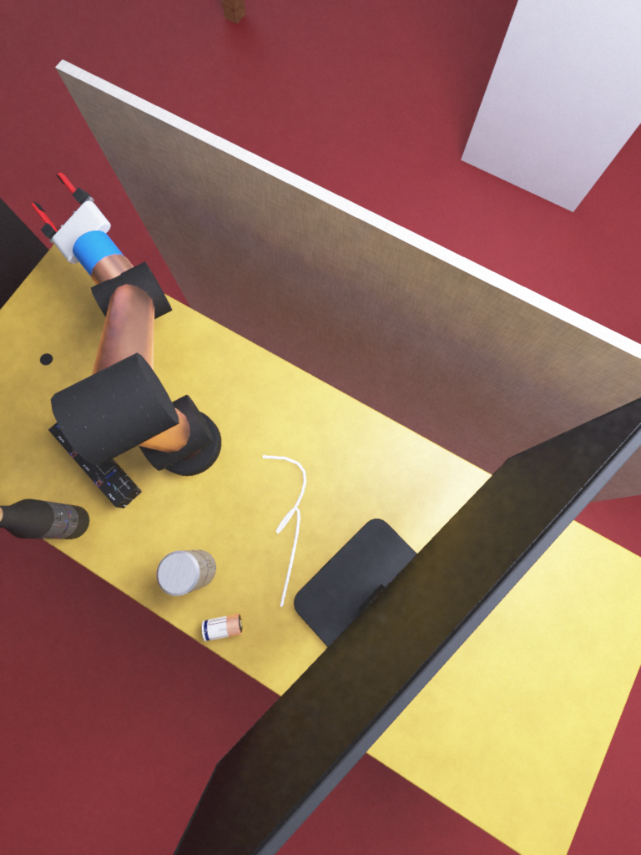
From where this photo was taken, how far away is pixel x=488, y=843? Roughly is fine. Write numbers in words.
=> one hundred thirty centimetres
I'd like the distance from the camera to pixel x=628, y=304. Roughly is fine. Write numbers in words.
=> one hundred sixty-eight centimetres
Please report how much more distance separates the camera from pixel x=176, y=448 than from the monitor near x=396, y=633. Roughly is fine. Write numbers in words.
=> twenty-nine centimetres
The battery near x=222, y=627: less than 40 centimetres from camera? Yes or no?
=> no
Find the real distance, not the image one, between the monitor near x=396, y=633 and pixel x=488, y=843. Roughly is fine. Write numbers in words.
=> one hundred thirty-four centimetres
Camera distance of the can near x=185, y=571? Roughly is fine. Write numbers in words.
=> seventy-one centimetres
Give me the direct distance from the can near x=185, y=571 to the battery near x=222, y=627. Roughly is fine. Write numbers in words.
=> fourteen centimetres
